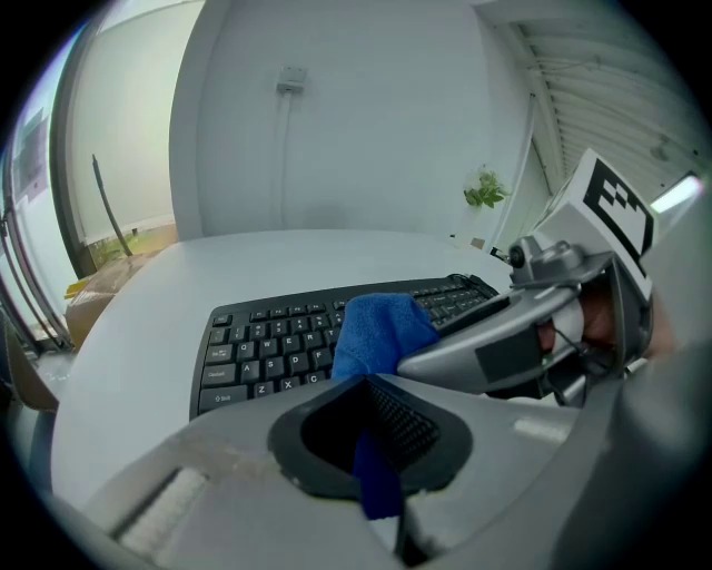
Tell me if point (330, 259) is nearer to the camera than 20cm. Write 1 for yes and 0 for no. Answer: 0
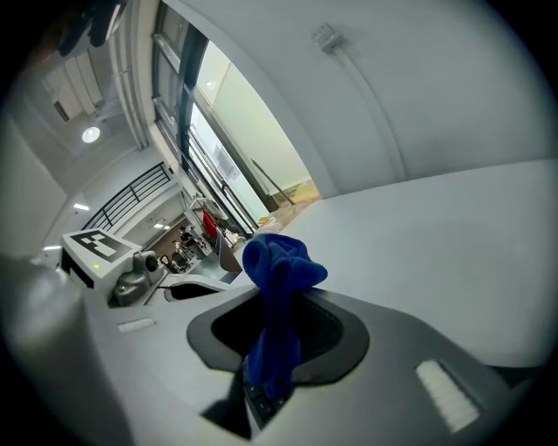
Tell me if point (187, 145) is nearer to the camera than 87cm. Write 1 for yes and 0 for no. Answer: 0
